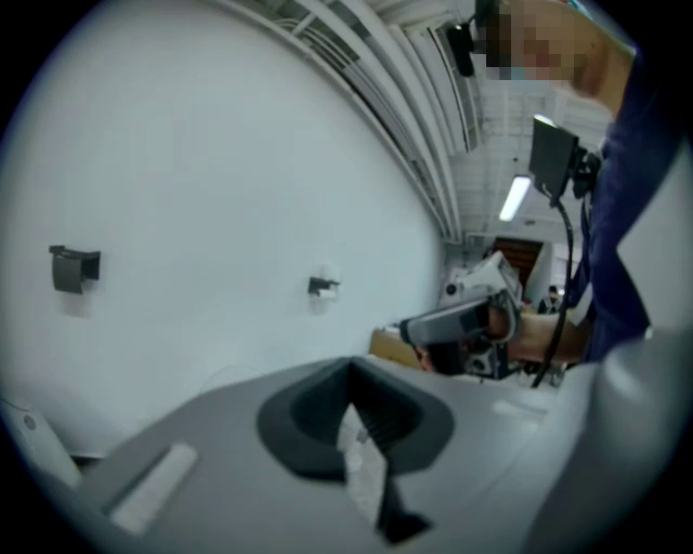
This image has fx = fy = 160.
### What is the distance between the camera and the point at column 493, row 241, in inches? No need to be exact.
123in

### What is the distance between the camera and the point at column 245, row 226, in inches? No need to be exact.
24in

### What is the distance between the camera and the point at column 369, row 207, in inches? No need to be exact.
49in

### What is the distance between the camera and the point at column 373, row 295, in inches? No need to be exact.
58in

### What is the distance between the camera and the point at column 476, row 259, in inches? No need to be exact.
166in

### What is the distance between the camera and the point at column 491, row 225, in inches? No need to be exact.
101in

